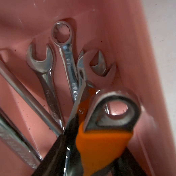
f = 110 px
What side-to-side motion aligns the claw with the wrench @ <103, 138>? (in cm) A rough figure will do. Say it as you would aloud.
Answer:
Right one centimetre
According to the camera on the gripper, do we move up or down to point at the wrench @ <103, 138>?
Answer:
Up
